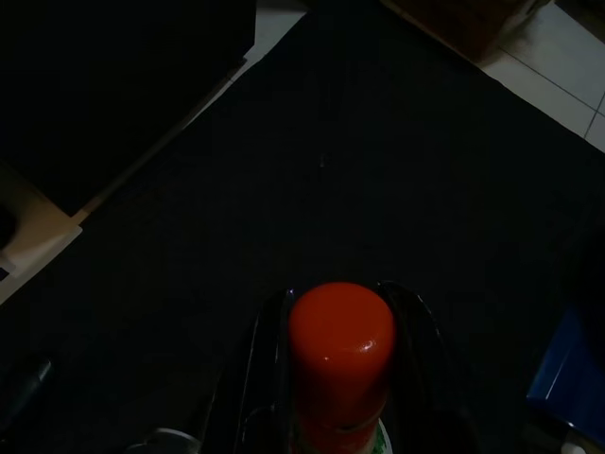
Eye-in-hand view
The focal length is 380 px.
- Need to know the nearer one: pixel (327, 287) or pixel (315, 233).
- pixel (327, 287)
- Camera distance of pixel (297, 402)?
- 0.09 m
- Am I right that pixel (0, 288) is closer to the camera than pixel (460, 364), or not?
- nope
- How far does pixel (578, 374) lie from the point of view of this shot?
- 0.42 m
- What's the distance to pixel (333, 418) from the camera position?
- 0.08 m
